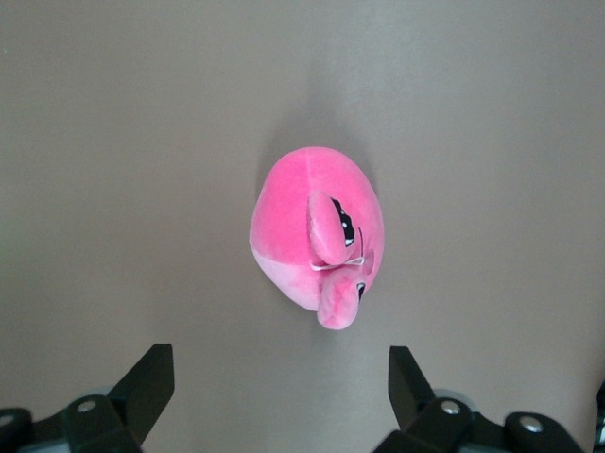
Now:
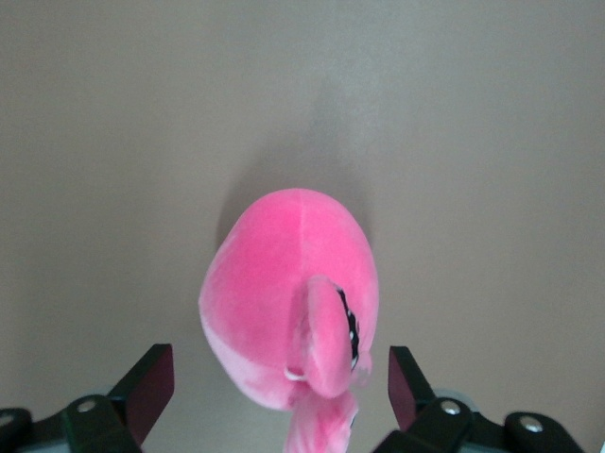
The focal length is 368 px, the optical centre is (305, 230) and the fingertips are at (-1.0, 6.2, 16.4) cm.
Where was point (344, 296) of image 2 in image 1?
[339, 204]
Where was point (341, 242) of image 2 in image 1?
[339, 174]
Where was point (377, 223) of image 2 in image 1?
[376, 165]
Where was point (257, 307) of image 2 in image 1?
[285, 227]
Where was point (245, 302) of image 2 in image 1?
[277, 226]
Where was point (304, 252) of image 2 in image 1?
[312, 184]
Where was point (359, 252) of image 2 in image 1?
[355, 180]
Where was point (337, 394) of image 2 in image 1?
[341, 261]
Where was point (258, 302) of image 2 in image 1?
[285, 224]
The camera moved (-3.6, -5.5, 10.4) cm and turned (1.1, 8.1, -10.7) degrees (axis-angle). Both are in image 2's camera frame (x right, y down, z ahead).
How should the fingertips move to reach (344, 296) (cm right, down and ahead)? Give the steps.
In image 1: (339, 204)
Lens distortion: small
Corrected for the turn = (339, 204) rotated by (-1.1, -8.1, 10.7) degrees = (291, 213)
Shift in y = 213 - 296 = -83 px
Pixels from centre = 213 - 230 = -17 px
Depth = (focal length · move down - pixels from centre · move ahead) / shift = (368 · (-5.5) - (-17) · 10.4) / (-83) = (-2024 - (-176.8)) / (-83) = -1847.2 / (-83) = 22.3 cm
Right of the camera = (x - centre x) · depth / focal length = (344 - 305) · 22.3 / 368 = 2.4 cm
Down from the camera = (y - centre y) · depth / focal length = (296 - 230) · 22.3 / 368 = 4.0 cm
Offset = (right, down, depth) - fingertips = (2.4, 4.0, 22.3) - (-1.0, 6.2, 16.4) = (3.4, -2.2, 5.9) cm
Is that point where the fingertips would close? no
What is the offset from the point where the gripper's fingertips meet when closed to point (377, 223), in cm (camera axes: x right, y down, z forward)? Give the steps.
In image 1: (376, 165)
Lens distortion: small
Corrected for the turn = (376, 165) rotated by (-1.1, -8.1, 10.7) degrees = (333, 183)
Shift in x = 333 - 377 = -44 px
Pixels from centre = 333 - 305 = 28 px
Depth = (focal length · move right - pixels from centre · move ahead) / shift = (368 · (-3.6) - 28 · 10.4) / (-44) = (-1324.8 - 291.2) / (-44) = -1616 / (-44) = 36.7 cm
Right of the camera = (x - centre x) · depth / focal length = (377 - 305) · 36.7 / 368 = 7.2 cm
Down from the camera = (y - centre y) · depth / focal length = (223 - 230) · 36.7 / 368 = -0.7 cm
Offset = (right, down, depth) - fingertips = (7.2, -0.7, 36.7) - (-1.0, 6.2, 16.4) = (8.2, -6.9, 20.3) cm
Is that point where the fingertips would close? no
